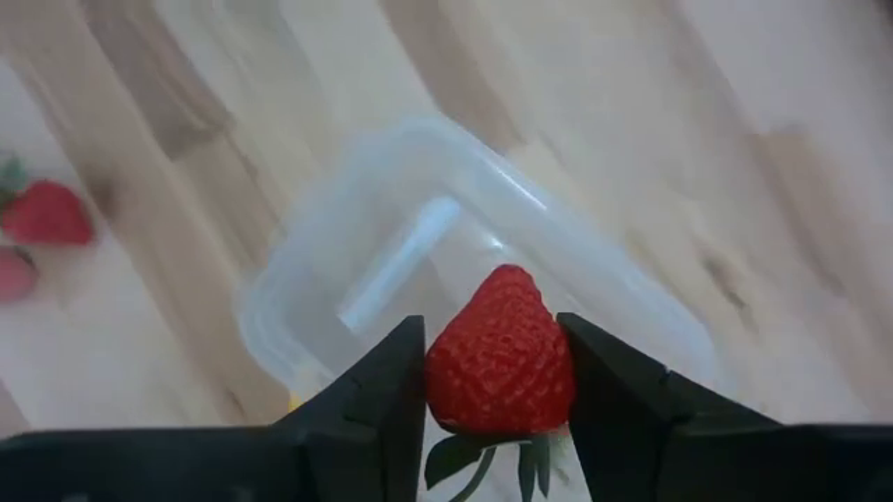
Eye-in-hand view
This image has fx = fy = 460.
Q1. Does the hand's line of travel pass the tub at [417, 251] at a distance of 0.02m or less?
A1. No.

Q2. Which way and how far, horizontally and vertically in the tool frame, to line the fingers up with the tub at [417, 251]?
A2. Left by 26mm; down by 24mm.

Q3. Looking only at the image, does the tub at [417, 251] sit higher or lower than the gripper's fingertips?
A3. Higher.

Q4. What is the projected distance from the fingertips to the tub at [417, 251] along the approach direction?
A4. Approximately 120mm.

